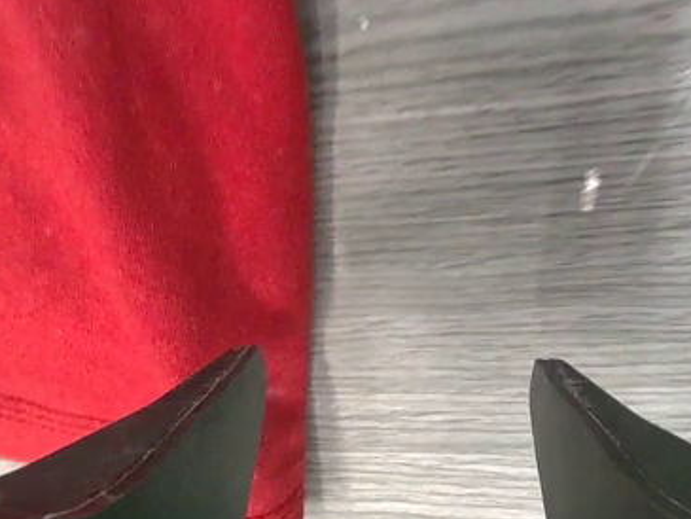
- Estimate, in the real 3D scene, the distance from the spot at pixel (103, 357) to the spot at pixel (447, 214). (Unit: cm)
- 9.3 cm.
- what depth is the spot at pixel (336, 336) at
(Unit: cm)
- 17.8 cm.
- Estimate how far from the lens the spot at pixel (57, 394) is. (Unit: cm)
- 20.1 cm.
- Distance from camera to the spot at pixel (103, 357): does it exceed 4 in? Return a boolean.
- True
